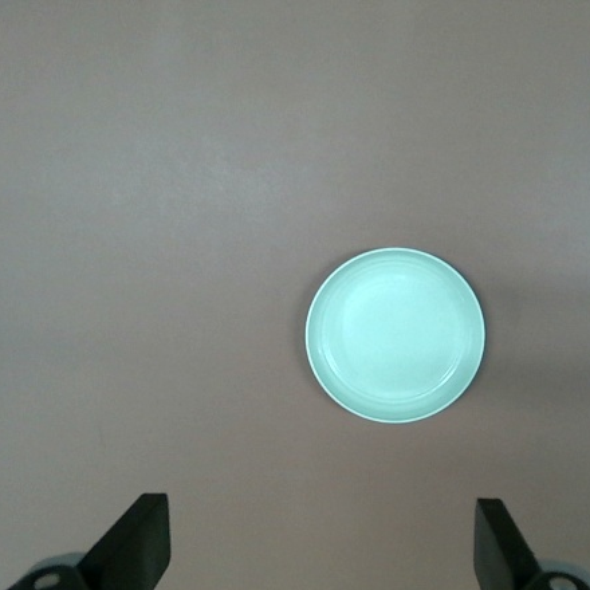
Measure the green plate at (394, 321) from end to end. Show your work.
Physical size ≈ 20.0 cm
Edges: (306, 335), (484, 335)
Size in pixels = 484 − 306 = 178 px
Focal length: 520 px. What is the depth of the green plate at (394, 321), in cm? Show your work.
Distance = focal length × physical size / size in pixels = 520 × 20.0 / 178 = 58.4 cm
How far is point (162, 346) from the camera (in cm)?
61.7
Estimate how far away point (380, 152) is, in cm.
57.2
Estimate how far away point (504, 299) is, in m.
0.595
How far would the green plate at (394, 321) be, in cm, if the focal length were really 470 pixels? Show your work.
Distance = focal length × physical size / size in pixels = 470 × 20.0 / 178 = 52.8 cm
